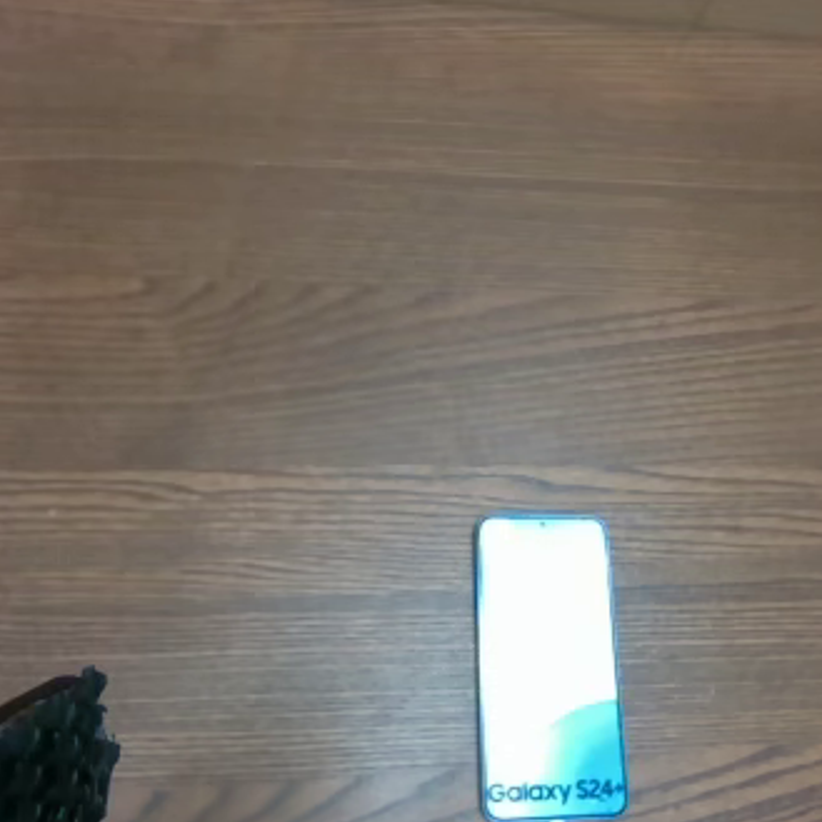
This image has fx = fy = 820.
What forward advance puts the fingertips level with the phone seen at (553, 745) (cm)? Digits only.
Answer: 23.5
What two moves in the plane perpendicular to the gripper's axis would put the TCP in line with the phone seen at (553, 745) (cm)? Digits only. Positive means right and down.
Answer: [2.9, 25.6]
